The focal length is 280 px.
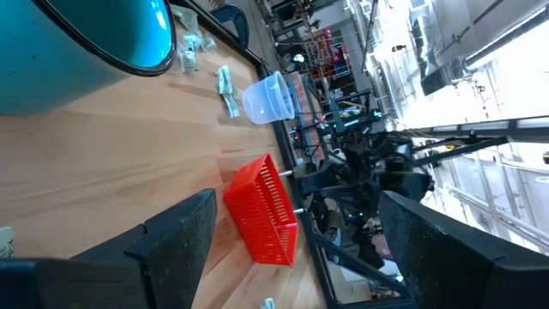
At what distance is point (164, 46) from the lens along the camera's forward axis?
18.3 cm

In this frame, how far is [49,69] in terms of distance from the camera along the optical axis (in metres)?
0.13

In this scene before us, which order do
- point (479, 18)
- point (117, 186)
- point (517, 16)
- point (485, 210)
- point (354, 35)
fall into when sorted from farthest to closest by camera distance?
point (354, 35)
point (485, 210)
point (479, 18)
point (517, 16)
point (117, 186)

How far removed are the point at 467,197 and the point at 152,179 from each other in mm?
4493

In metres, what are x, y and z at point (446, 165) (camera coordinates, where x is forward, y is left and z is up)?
(3.901, -2.402, -0.112)

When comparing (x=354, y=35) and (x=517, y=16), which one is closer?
(x=517, y=16)

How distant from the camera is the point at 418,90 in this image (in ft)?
12.52

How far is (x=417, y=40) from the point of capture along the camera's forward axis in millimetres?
3745

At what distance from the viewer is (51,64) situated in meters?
0.13

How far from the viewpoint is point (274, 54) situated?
450.7 cm

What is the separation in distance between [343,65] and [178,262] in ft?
14.16

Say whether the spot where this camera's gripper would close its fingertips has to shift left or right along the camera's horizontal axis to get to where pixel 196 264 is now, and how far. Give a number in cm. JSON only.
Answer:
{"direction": "left", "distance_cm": 3.5}

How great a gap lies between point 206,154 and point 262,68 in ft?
1.55

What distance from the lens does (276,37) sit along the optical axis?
14.700ft

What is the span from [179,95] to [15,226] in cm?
23.7

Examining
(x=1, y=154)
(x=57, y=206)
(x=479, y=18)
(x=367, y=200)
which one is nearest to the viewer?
(x=1, y=154)

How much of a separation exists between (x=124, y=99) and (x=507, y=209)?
4.04 meters

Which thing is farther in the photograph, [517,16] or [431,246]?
[517,16]

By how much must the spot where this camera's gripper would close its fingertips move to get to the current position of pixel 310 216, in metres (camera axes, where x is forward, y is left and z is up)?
(0.664, -0.083, -0.146)

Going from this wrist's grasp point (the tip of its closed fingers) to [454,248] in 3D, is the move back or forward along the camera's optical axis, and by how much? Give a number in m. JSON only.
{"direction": "back", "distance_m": 0.041}

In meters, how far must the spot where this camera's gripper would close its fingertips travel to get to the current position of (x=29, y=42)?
0.13

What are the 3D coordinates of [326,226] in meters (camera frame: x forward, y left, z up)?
(2.249, -0.403, -0.558)

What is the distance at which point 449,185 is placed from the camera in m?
3.88

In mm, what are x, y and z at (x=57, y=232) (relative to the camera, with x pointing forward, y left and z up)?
(179, 143, -49)

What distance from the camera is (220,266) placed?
0.34 m

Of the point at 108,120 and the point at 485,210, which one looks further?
the point at 485,210

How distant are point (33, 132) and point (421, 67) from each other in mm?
4350
